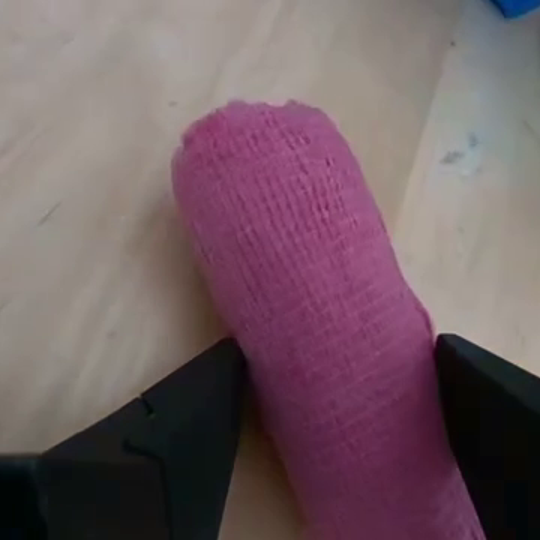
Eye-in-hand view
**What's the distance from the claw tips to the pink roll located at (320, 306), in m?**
0.021 m

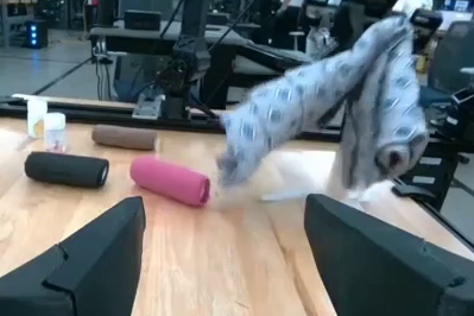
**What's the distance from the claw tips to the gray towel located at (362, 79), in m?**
0.405 m

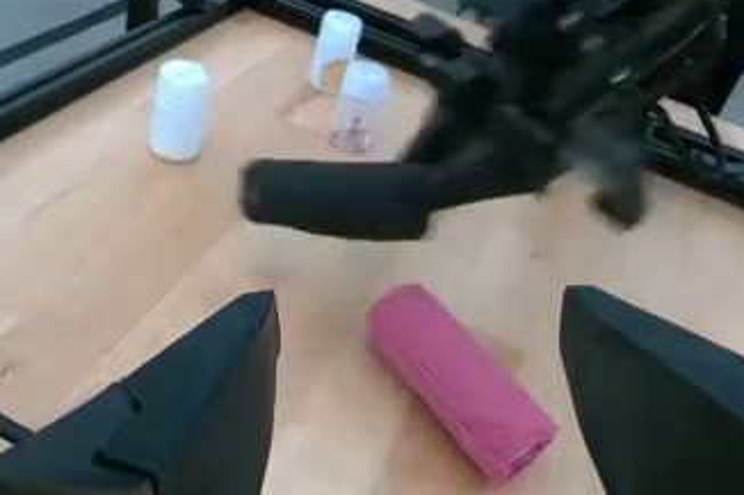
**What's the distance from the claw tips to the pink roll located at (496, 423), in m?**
0.252 m

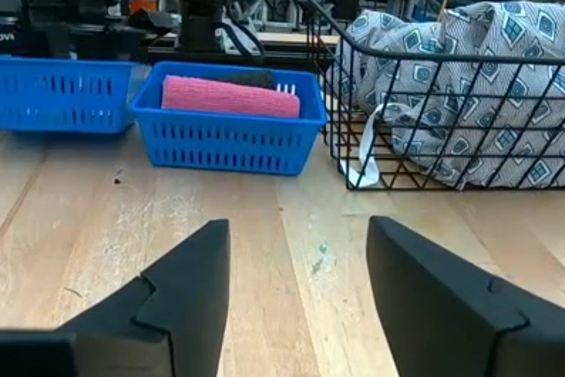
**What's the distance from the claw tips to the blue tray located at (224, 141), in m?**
0.256 m

